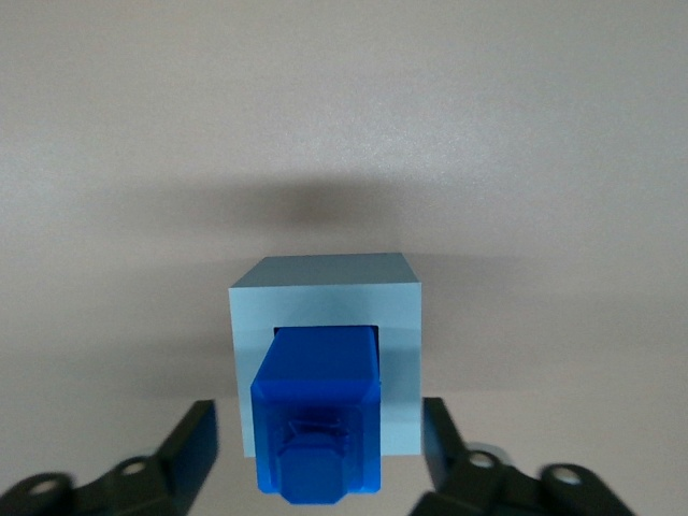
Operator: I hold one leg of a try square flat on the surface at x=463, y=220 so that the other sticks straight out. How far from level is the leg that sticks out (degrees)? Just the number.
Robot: 90
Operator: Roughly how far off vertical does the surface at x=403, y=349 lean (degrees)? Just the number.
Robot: 89
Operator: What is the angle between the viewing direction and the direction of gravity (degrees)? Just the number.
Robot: 10
